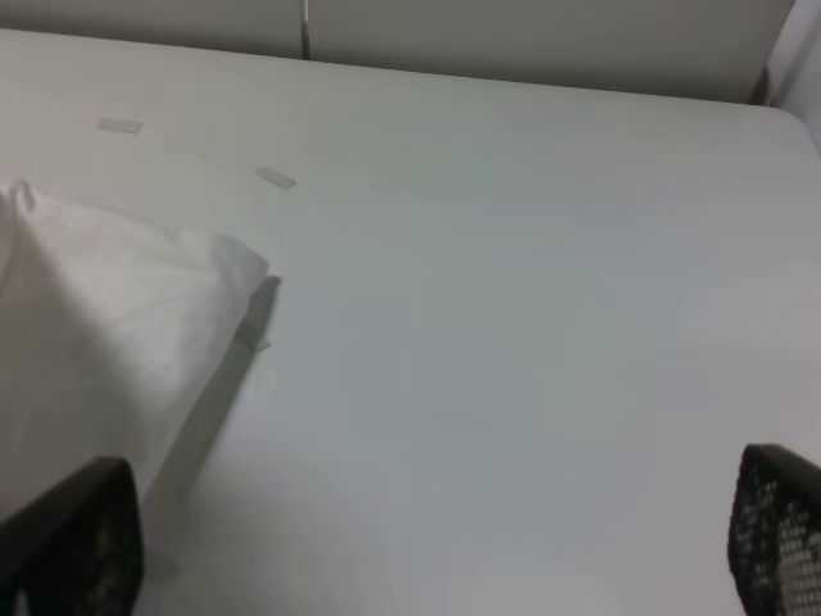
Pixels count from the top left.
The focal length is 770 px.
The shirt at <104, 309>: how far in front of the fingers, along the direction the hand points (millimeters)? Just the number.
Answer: 296
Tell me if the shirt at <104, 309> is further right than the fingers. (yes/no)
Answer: no
